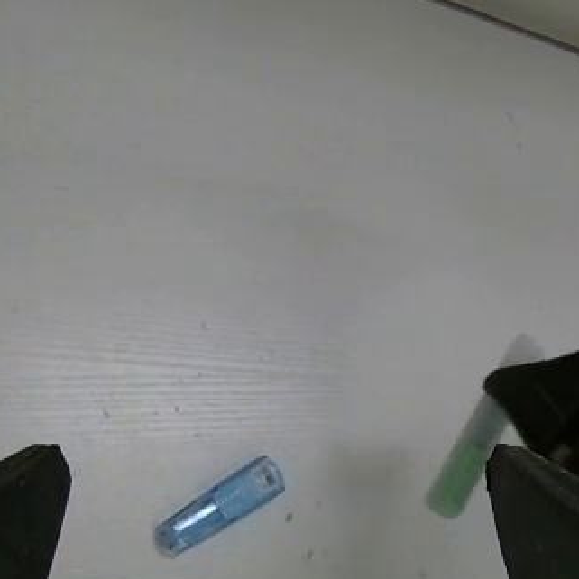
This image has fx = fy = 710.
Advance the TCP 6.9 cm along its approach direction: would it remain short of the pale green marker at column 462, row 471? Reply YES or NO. YES.
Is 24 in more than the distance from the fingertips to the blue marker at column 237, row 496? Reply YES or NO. YES.
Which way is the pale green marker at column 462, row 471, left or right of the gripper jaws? Right.
